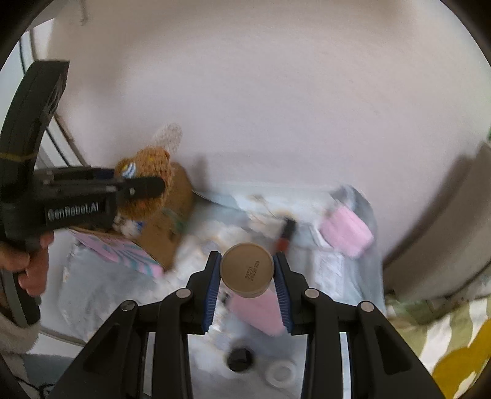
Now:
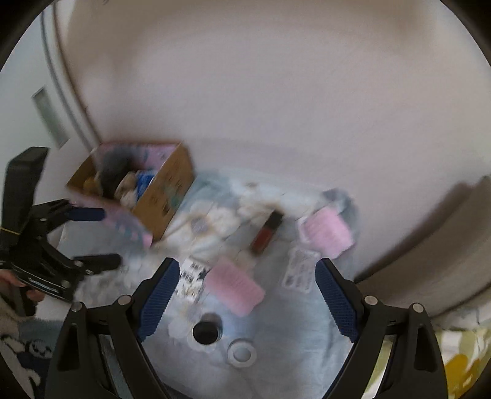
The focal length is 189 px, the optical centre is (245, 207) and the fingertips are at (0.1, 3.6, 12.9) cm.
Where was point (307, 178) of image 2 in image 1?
[313, 180]
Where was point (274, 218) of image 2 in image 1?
[288, 228]
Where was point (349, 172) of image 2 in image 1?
[355, 167]
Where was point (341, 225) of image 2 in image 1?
[357, 222]
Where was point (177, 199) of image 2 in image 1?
[182, 224]
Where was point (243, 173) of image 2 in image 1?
[246, 186]
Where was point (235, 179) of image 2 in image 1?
[239, 194]
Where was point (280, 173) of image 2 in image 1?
[285, 180]
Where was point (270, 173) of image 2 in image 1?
[274, 182]
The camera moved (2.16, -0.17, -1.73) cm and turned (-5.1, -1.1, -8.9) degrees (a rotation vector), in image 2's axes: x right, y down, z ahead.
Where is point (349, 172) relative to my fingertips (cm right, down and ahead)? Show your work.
Match in image 1: (355, 167)
Lens distortion: too large to triangulate
Depth ~ 27.1 cm
Right of the camera ~ 17.1 cm
Down from the camera ~ -5.7 cm
From the fingertips = (right, down, depth) - fingertips = (17.1, -5.7, 27.1) - (0.1, 3.6, 12.9) = (17.0, -9.3, 14.2) cm
Is that point where the fingertips would close? no
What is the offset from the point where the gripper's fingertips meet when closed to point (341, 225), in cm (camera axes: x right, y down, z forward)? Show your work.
Match in image 1: (357, 222)
Lens distortion: too large to triangulate
Depth ~ 25.1 cm
Right of the camera ~ 14.0 cm
Down from the camera ~ 2.7 cm
From the fingertips = (right, down, depth) - fingertips = (14.0, 2.7, 25.1) - (0.1, 3.6, 12.9) = (13.9, -0.9, 12.2) cm
Is that point where the fingertips would close? no
